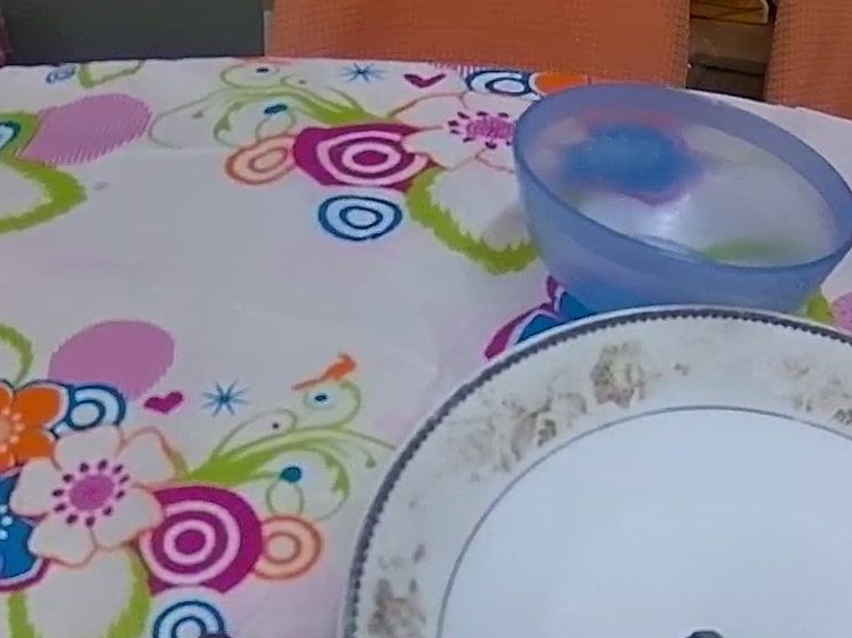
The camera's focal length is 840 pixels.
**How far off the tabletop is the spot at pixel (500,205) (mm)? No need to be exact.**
0 millimetres

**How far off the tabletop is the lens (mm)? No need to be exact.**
149 millimetres

